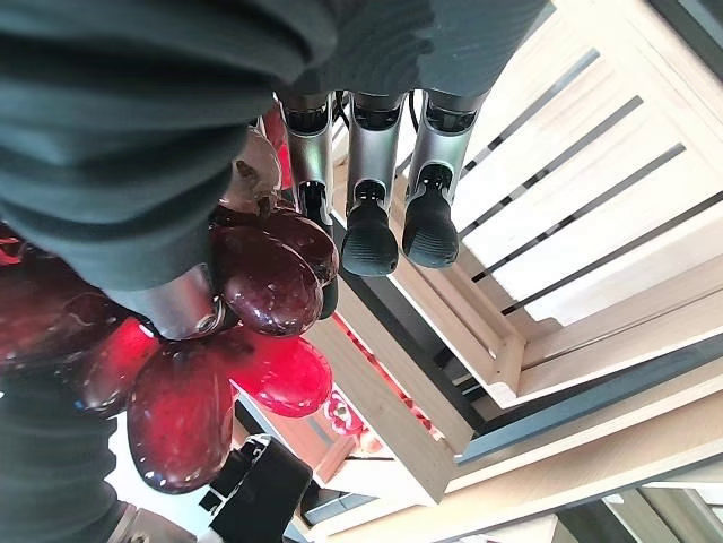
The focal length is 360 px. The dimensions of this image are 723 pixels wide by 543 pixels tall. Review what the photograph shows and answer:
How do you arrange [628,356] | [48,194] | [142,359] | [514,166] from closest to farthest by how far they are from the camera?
1. [48,194]
2. [142,359]
3. [628,356]
4. [514,166]

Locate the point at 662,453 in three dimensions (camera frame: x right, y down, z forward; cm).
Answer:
(37.4, 19.1, 42.7)

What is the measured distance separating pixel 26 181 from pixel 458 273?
25.15 inches

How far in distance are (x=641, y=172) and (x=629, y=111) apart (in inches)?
3.03

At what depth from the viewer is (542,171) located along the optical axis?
0.519 meters

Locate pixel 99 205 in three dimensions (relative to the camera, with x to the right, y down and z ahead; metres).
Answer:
(-0.043, -0.015, 0.065)

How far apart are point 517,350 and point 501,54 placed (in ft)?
2.038

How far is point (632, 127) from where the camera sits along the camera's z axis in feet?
1.479

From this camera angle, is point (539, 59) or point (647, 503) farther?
point (647, 503)

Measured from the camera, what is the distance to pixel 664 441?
1.417 feet

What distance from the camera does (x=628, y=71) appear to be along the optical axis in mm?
418

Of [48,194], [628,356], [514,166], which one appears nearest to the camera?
[48,194]

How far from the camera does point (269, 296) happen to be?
0.086 metres

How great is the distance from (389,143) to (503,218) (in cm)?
50.4

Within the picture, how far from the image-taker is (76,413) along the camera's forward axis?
0.149m

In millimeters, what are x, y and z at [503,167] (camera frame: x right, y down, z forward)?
(238, -180, 542)

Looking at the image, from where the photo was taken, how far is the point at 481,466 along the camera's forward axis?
0.563 metres

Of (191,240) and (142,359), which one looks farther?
(142,359)

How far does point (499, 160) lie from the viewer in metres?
0.539

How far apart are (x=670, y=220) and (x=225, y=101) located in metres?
0.607

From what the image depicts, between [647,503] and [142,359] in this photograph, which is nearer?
[142,359]

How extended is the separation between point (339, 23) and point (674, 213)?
59.0 centimetres

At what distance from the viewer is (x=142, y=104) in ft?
0.188
